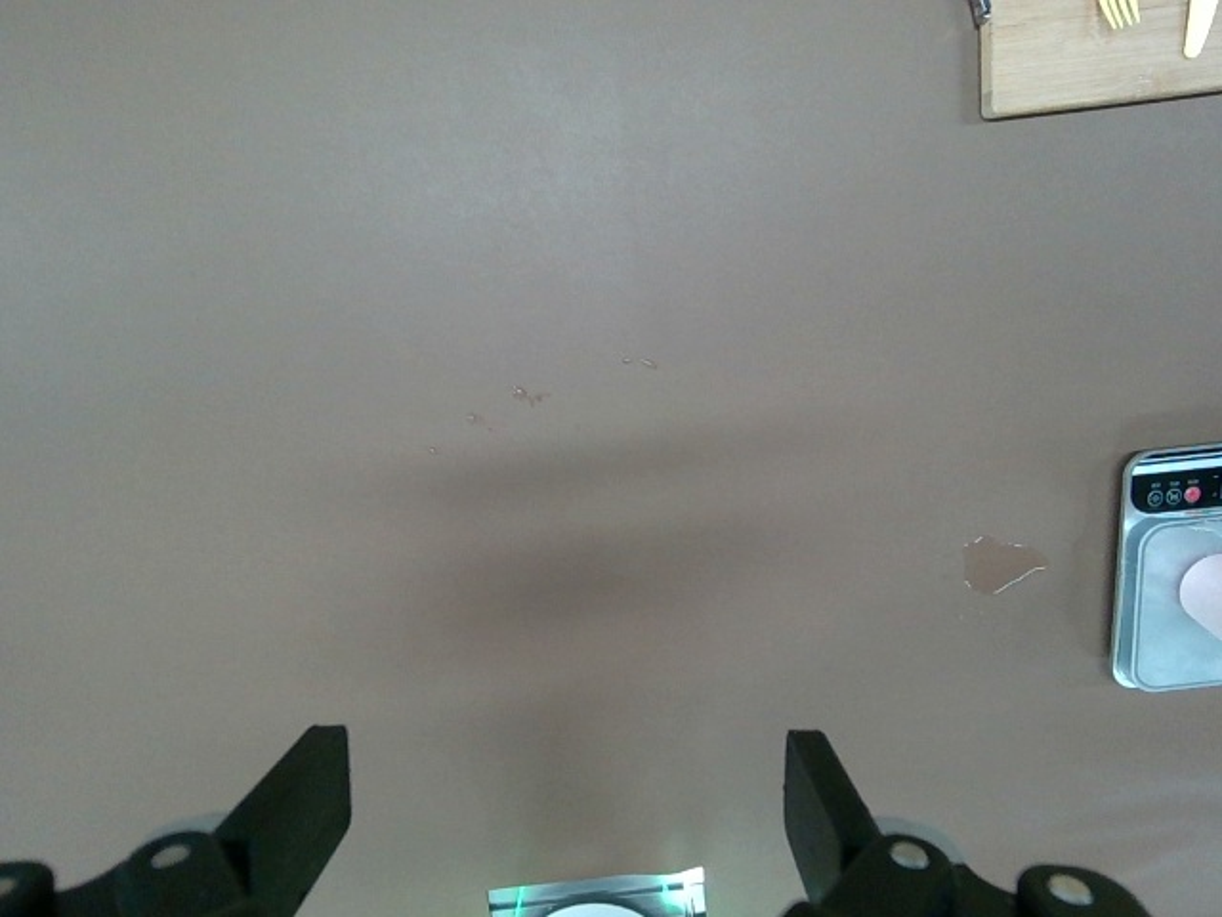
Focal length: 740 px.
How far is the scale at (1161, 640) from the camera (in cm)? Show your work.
True size ≈ 19.8 cm
Edges: (1166, 449), (1166, 690)
Apparent size = 690 - 449 = 241 px
Distance from the camera = focal length * true size / apparent size = 740 * 19.8 / 241 = 60.8 cm
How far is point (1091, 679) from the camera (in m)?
0.625
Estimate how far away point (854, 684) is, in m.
0.619
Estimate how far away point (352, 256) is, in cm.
52.4
